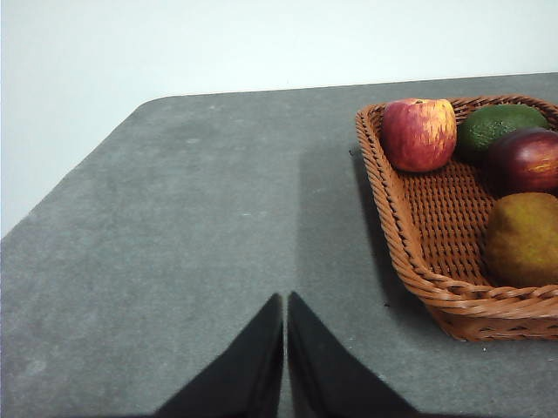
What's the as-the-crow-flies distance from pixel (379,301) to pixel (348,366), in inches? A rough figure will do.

Approx. 8 in.

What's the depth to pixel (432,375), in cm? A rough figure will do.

Approx. 23 cm.

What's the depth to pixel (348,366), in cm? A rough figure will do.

Approx. 8 cm.

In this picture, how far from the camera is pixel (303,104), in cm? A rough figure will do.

Approx. 64 cm.

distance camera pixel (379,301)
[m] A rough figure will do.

Approx. 0.27 m.

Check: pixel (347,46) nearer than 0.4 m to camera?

No.

